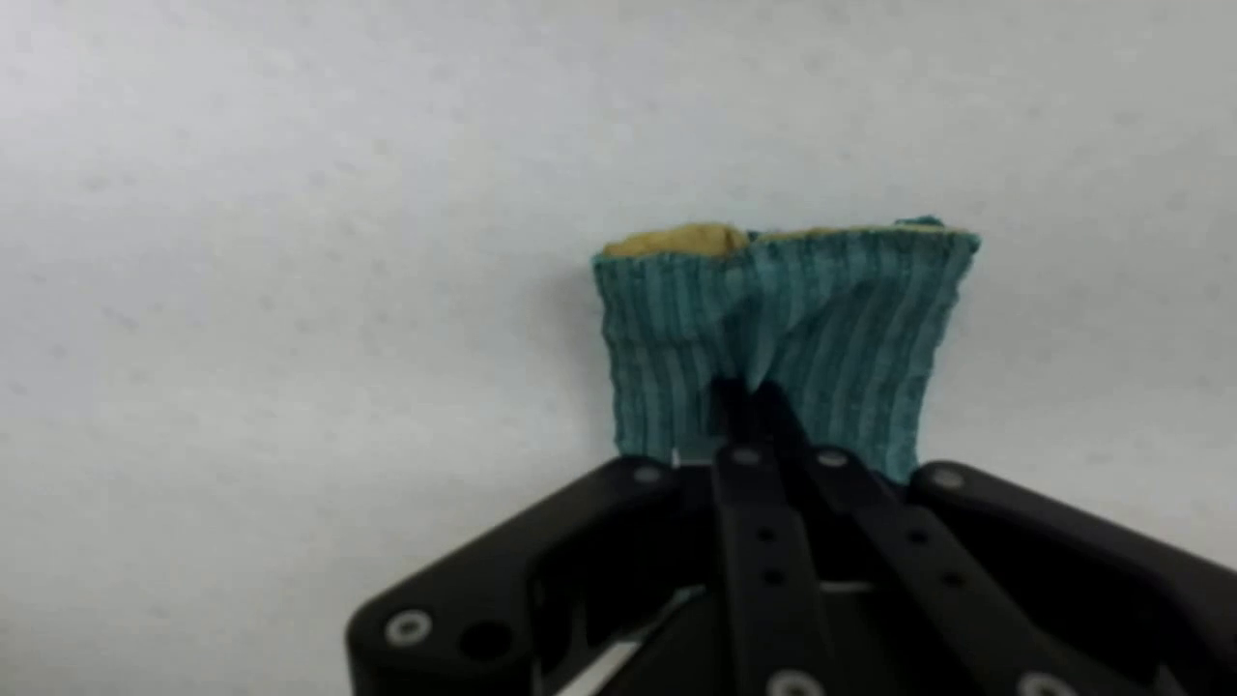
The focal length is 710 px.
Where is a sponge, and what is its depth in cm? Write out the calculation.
Location: (805, 310)
Edges: (610, 357), (935, 348)
Apparent size = sqrt((935 - 610)**2 + (357 - 348)**2) = 325 px
True size ~ 7.3 cm
Depth = focal length * true size / apparent size = 710 * 7.3 / 325 = 15.9 cm
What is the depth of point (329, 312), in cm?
18.0
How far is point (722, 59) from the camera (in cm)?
15.8
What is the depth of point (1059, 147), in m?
0.160
